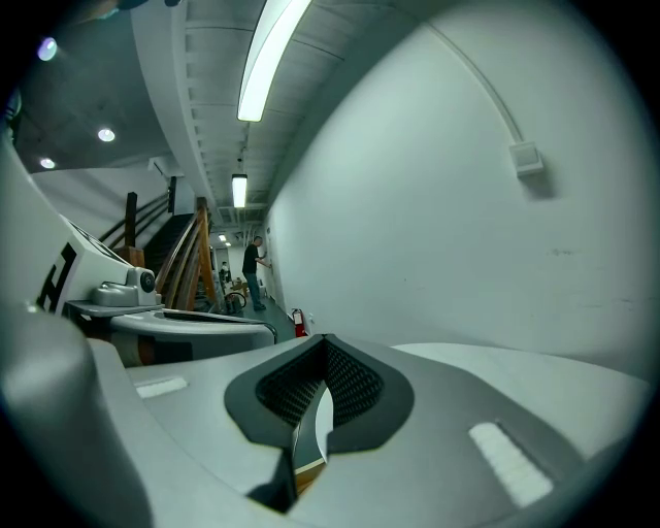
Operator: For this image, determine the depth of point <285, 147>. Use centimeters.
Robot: 172.8 centimeters from the camera.
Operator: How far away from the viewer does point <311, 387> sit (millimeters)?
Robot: It's roughly 89 millimeters from the lens.
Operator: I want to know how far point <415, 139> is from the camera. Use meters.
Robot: Roughly 0.482 meters.
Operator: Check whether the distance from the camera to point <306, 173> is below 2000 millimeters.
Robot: yes
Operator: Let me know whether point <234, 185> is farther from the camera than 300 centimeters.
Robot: no
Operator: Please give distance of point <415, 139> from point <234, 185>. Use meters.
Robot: ~2.167 meters
